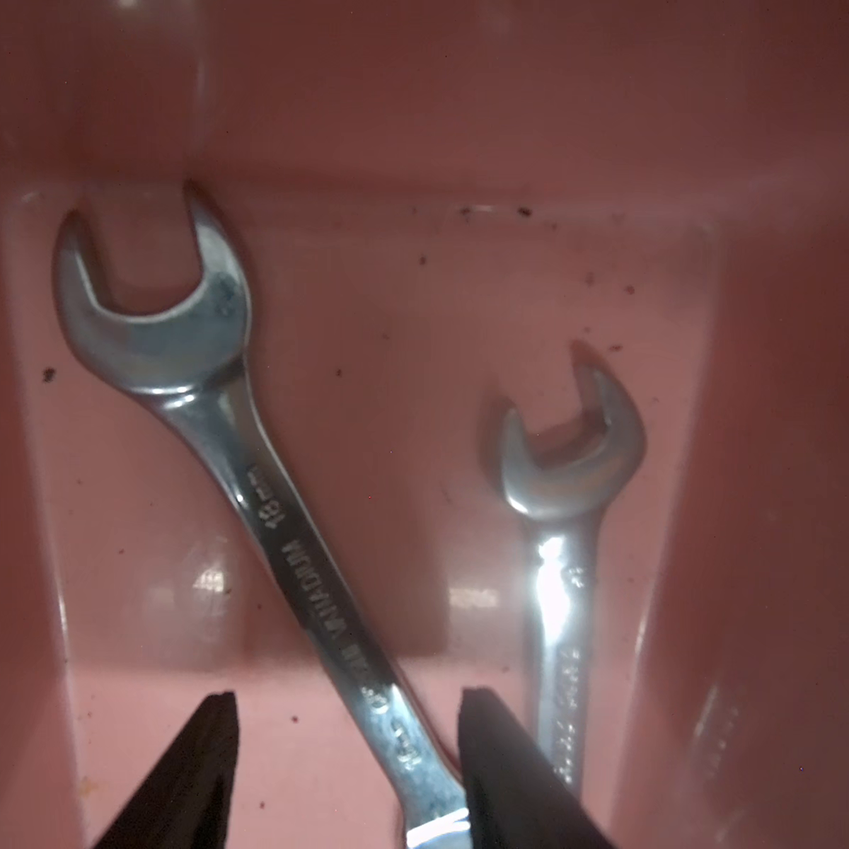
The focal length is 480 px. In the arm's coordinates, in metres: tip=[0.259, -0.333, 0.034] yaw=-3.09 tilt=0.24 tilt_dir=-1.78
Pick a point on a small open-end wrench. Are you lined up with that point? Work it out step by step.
Small open-end wrench: pixel (172, 358)
Spot straight below the gripper: (352, 651)
Gap right in the picture ~ -0.034 m
Gap up in the picture ~ 0.062 m
Picture right, in the arm's axes = (cos(yaw), sin(yaw)) = (cos(-3.09), sin(-3.09)) = (-0.999, -0.052)
Picture up, in the arm's axes = (-sin(yaw), cos(yaw)) = (0.052, -0.999)
Move = gap right * picture right + gap up * picture up = -0.034 * (-0.999, -0.052) + 0.062 * (0.052, -0.999) = (0.037, -0.060) m
Target = tip + move = (0.259, -0.333) + (0.037, -0.060) = (0.296, -0.393) m
Distance to move = sqrt(0.037**2 + (-0.060)**2) = 0.070 m
Lined up (within 0.02 m)? 0.070 >= 0.02, so no
